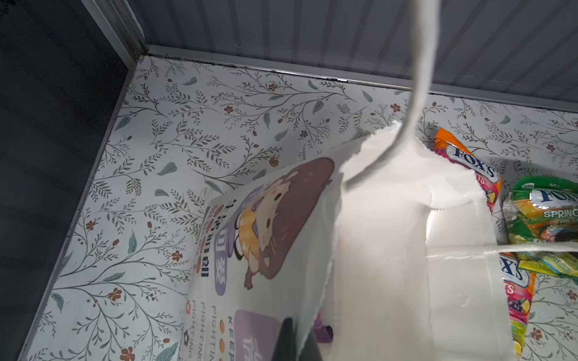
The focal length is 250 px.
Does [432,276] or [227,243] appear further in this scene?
[432,276]

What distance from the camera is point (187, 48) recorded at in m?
0.534

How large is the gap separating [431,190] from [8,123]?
0.481 meters

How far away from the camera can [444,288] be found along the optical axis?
8.21 inches

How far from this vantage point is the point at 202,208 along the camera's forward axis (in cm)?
39.7

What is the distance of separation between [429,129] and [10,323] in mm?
699

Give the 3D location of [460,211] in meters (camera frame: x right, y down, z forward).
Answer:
(0.148, 0.025, 0.211)

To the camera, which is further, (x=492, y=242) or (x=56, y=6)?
(x=56, y=6)

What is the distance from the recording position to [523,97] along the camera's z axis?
19.91 inches

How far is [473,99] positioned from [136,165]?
25.02 inches

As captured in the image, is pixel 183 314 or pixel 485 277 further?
pixel 183 314

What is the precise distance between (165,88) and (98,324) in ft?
1.200

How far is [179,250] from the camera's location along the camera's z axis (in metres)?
0.374

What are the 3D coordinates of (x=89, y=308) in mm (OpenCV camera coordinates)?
(-271, 163, 342)

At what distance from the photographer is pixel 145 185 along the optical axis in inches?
15.99

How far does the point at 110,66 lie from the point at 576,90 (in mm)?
920

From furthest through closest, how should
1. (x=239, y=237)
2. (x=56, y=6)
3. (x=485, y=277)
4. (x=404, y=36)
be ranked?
(x=404, y=36), (x=56, y=6), (x=485, y=277), (x=239, y=237)

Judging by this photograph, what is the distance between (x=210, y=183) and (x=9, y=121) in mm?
247

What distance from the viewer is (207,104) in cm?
46.4

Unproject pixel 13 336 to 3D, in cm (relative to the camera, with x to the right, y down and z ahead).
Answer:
(-37.0, 19.7, 33.9)

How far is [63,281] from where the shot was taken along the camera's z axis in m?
0.352

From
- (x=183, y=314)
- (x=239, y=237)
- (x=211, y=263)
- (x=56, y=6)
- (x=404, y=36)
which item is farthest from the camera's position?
(x=404, y=36)

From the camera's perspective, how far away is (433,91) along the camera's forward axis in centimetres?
50.0
